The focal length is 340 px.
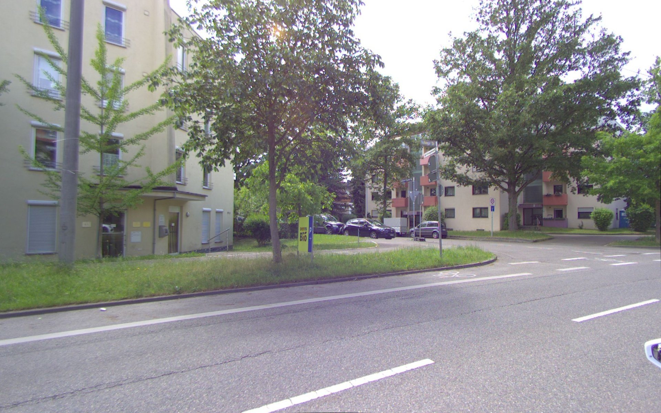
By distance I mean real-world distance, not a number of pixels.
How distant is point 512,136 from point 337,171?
26.1 meters

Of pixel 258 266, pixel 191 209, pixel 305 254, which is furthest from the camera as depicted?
pixel 191 209

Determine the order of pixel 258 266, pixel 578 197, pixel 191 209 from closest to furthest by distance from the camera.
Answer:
pixel 258 266, pixel 191 209, pixel 578 197

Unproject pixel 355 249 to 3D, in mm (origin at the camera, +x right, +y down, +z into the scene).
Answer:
(906, 1583, 13711)

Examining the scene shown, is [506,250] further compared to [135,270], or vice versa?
[506,250]

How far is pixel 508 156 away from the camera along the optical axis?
3174cm

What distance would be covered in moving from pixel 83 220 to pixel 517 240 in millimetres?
24694

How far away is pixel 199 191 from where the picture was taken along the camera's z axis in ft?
66.5

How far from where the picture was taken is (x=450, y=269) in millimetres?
10082

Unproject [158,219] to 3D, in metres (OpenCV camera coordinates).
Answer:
(-8.59, 0.50, 16.70)

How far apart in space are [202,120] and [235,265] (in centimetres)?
368

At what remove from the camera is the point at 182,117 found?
8017 millimetres

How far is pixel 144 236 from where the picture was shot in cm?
1606

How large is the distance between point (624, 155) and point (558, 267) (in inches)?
657

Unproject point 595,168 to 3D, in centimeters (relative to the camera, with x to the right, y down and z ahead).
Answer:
(1760, -260, 2269)

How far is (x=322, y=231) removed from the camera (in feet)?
86.3

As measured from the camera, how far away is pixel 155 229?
16554mm

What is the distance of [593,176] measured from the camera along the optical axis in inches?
847

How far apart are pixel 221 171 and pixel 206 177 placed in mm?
1632

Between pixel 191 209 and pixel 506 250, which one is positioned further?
pixel 191 209

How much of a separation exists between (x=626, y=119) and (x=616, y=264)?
18.6 m

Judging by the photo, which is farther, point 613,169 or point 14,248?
point 613,169

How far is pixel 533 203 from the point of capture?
40613 millimetres
